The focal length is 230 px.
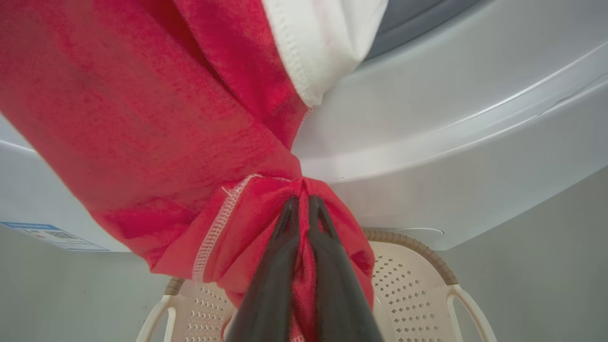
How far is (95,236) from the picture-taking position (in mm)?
314

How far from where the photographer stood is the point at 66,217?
262 millimetres
